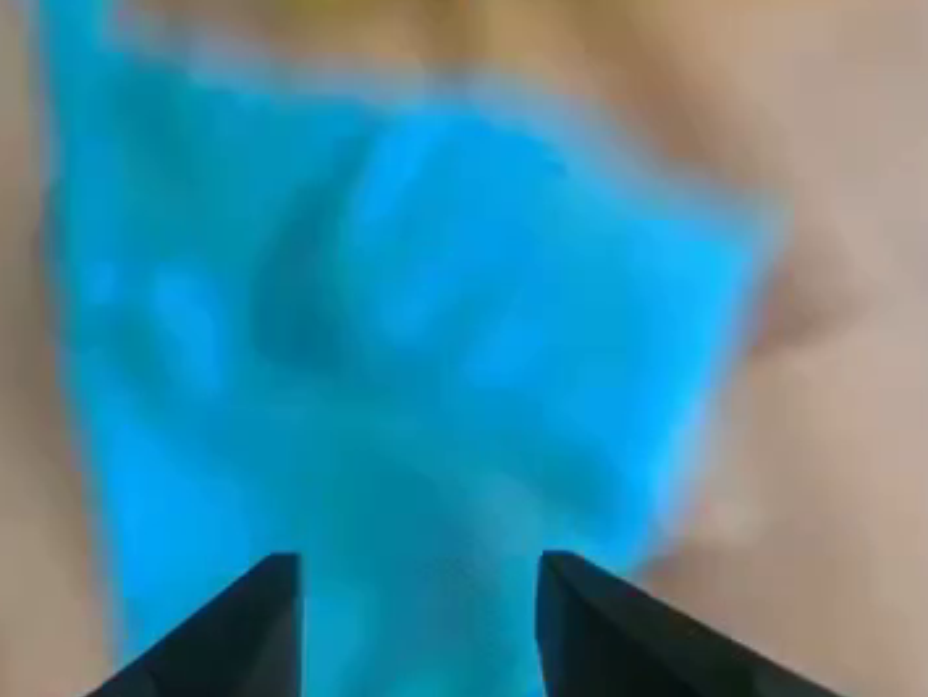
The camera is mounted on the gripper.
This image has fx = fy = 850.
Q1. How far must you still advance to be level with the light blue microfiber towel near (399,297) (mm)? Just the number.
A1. 170

